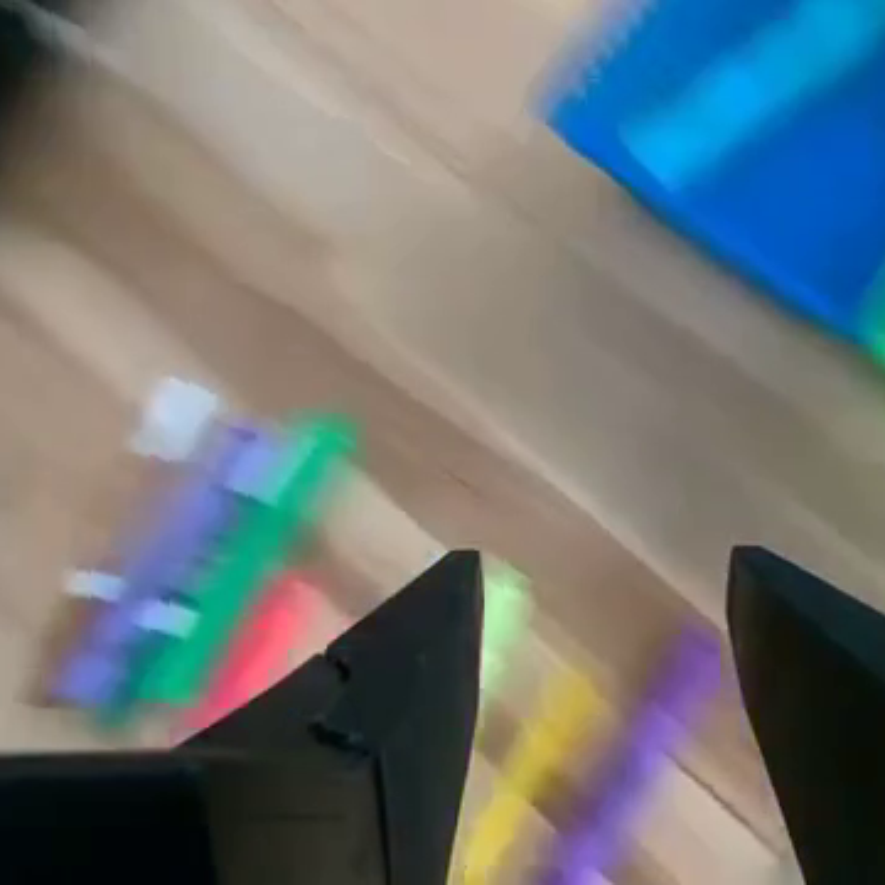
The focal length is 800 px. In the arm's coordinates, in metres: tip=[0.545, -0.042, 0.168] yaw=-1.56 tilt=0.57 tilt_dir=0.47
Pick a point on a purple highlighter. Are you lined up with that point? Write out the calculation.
Purple highlighter: at (197, 505)
Where the gripper would land: (707, 573)
Gap right in the image ≈ -0.183 m
Gap up in the image ≈ 0.024 m
Image right, in the arm's axes = (cos(yaw), sin(yaw)) = (cos(-1.56), sin(-1.56)) = (0.011, -1.000)
Image up, in the arm's axes = (-sin(yaw), cos(yaw)) = (1.000, 0.011)
Move = gap right × image right + gap up × image up = -0.183 × (0.011, -1.000) + 0.024 × (1.000, 0.011) = (0.022, 0.183) m
Target = tip + move = (0.545, -0.042) + (0.022, 0.183) = (0.567, 0.141) m
Length of the move = √(0.022² + 0.183²) = 0.184 m
Lined up (within 0.02 m)? 0.184 ≥ 0.02, so no
